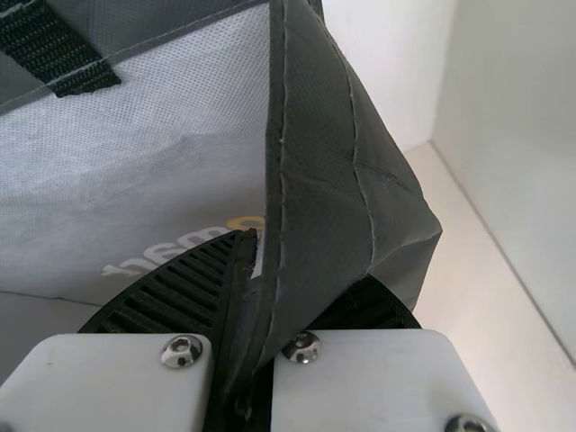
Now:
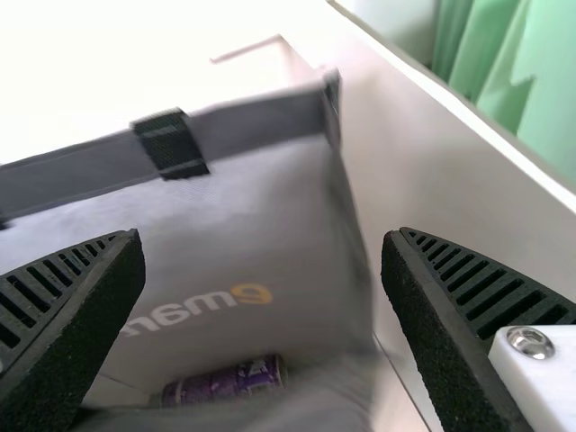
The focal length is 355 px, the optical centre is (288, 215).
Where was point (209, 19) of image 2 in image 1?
out of view
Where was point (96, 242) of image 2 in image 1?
on the gripper
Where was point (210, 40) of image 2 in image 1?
out of view
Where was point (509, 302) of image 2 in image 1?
on the gripper
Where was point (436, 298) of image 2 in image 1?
on the gripper
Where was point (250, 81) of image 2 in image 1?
out of view
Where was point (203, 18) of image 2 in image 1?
out of view
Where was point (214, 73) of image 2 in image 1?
out of view
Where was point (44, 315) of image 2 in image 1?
on the gripper
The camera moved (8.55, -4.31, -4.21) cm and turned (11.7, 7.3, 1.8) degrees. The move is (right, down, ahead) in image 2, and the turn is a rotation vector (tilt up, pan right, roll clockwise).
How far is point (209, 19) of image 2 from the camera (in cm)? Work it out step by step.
In image 1: out of view, so can't triangulate
Estimated depth ≈ 27.7 cm
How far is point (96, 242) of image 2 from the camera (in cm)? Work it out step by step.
In image 1: it moves with the camera, so can't triangulate
Estimated depth ≈ 10.3 cm
